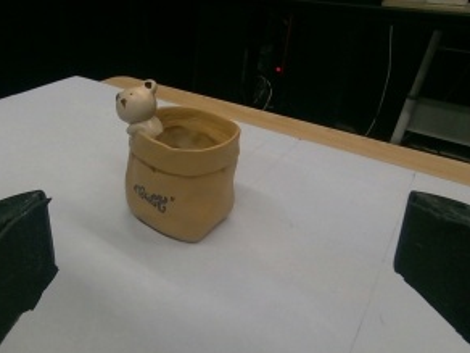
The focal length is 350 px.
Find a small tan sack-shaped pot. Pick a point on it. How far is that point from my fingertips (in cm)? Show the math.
Where the fingertips would meet: at (221, 213), depth ≈ 11.2 cm
Small tan sack-shaped pot: at (181, 161), depth ≈ 21.9 cm
Forward = object depth − fingertip depth = 21.9 − 11.2 = 10.7 cm
Right of the fingertips ≈ -1.7 cm
Down from the fingertips ≈ -2.6 cm
Straight-line distance = √(forward² + right² + down²) = √(10.7² + (-1.7)² + (-2.6)²) = 11.1 cm
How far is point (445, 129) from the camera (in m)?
1.448
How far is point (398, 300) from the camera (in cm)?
22.1
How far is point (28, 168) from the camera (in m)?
0.341
